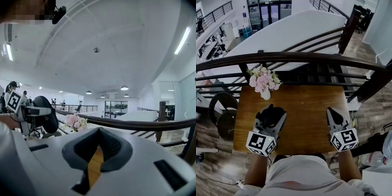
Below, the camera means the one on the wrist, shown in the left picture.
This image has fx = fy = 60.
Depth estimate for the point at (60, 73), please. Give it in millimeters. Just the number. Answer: 3362
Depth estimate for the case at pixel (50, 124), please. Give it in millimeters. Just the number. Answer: 172
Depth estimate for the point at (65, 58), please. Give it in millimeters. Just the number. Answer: 2446
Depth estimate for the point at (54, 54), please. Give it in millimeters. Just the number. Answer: 2078
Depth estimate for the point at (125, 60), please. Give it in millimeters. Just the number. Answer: 2424
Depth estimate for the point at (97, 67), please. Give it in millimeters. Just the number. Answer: 3173
